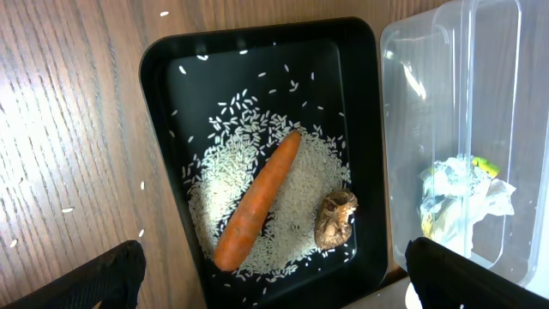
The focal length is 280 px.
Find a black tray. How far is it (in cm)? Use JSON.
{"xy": [327, 47], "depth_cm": 25.8}
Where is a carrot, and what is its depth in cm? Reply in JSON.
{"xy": [237, 239], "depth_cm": 23.1}
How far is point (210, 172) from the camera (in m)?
0.235
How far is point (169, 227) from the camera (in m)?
0.234
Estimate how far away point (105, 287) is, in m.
0.074
